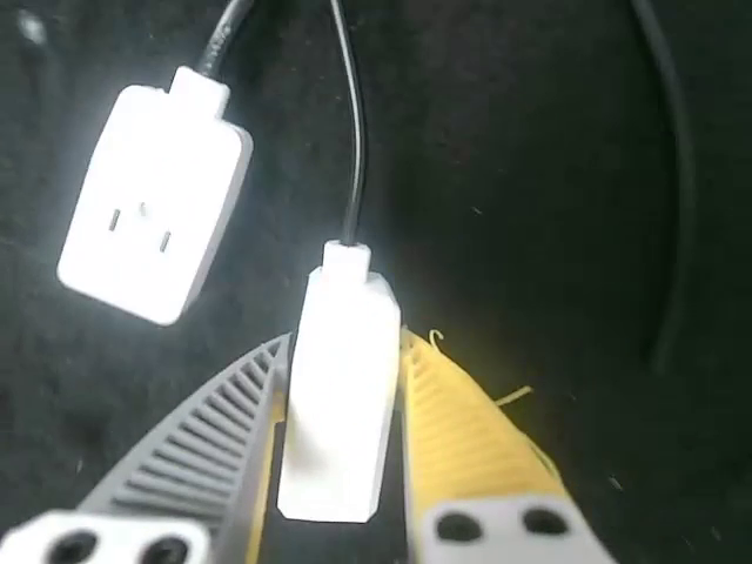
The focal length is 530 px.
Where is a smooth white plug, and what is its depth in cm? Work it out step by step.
Position in the image: (168, 165)
Edge pixels: (113, 304), (204, 78)
Apparent size = sqrt((204 - 113)**2 + (304 - 78)**2) = 244 px
Actual size ~ 5.5 cm
Distance = focal length * actual size / apparent size = 530 * 5.5 / 244 = 11.9 cm
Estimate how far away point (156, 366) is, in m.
0.152
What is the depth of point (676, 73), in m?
0.124
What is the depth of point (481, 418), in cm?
10.0
